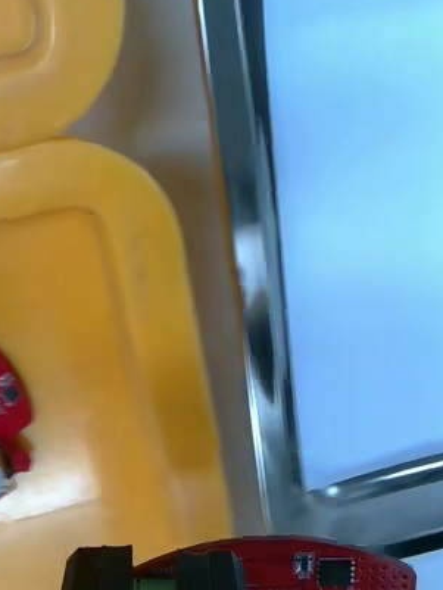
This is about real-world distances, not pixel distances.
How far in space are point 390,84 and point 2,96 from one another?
0.448 feet

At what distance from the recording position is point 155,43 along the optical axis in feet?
0.59

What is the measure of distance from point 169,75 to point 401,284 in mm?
118

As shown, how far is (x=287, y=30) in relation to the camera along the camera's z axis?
0.610 feet

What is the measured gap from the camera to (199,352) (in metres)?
0.15

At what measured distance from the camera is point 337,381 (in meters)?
0.24

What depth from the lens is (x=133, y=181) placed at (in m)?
0.13

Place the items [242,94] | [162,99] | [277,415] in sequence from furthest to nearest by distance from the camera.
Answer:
[277,415], [162,99], [242,94]

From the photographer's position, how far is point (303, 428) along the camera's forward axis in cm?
24.8

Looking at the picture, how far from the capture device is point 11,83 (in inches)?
4.52

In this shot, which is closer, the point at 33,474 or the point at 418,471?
the point at 33,474

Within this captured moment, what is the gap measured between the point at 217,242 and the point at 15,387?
0.09 m

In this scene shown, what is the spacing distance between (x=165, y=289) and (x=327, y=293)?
0.336 feet

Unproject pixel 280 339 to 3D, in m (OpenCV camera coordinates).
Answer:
(0.022, 0.017, 0.229)

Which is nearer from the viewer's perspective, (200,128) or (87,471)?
(200,128)

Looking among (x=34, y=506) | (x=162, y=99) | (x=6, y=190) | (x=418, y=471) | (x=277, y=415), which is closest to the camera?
(x=6, y=190)

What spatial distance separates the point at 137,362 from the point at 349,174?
0.11 metres

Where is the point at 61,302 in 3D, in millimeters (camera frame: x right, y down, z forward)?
(-57, 3, 203)

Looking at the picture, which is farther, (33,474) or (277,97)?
(33,474)

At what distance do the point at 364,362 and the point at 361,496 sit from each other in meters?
0.06

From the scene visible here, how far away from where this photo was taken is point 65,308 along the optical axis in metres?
0.20

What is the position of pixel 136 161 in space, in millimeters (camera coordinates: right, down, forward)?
(-29, -45, 193)

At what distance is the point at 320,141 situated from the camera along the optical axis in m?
0.20
